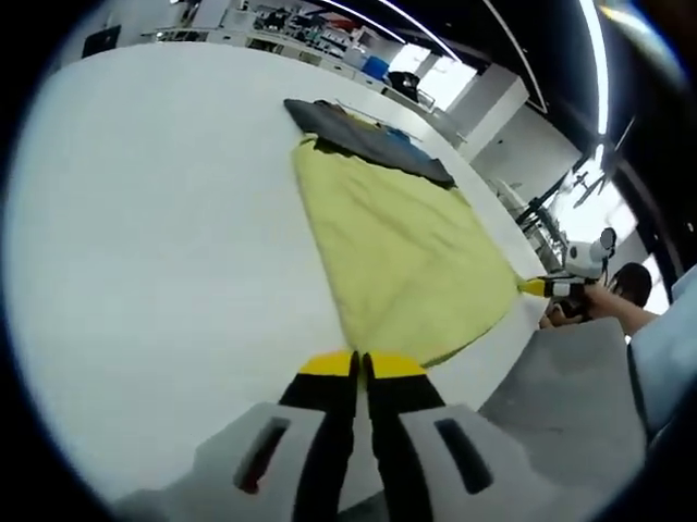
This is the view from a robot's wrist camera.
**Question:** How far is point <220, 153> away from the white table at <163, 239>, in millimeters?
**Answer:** ~103 mm

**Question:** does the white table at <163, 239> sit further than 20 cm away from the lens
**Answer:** no

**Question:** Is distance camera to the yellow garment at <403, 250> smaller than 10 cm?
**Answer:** no

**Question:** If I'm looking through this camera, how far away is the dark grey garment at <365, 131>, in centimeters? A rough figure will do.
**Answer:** Close to 34 cm.

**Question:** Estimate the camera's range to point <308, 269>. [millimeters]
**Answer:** Maybe 144 mm.

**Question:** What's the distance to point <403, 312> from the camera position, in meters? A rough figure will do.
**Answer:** Point <403, 312> sits about 0.16 m away.

